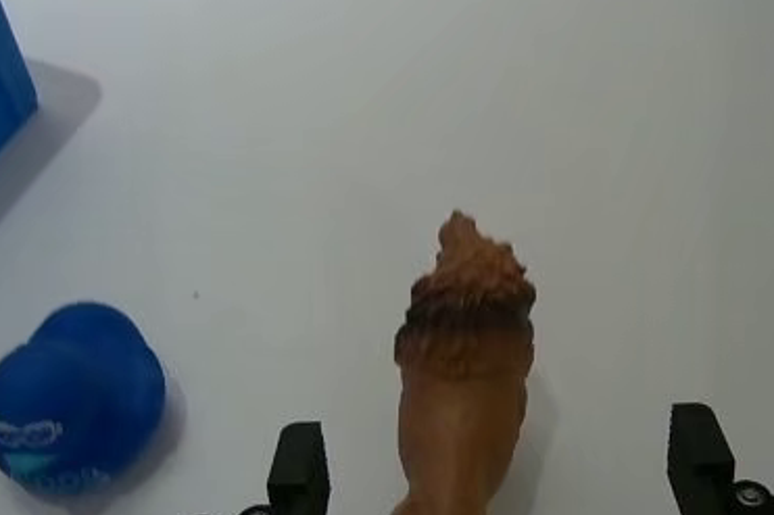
will need to grip the blue doll at pixel (71, 399), how wide is it
Measure in metres. Just the number.
0.046

I'd like the distance from the camera to the lion doll at pixel (462, 403). Measure in metres. Just the number.
0.182

depth from camera for the blue doll at pixel (71, 399)
Measure in metres. Just the number.
0.193

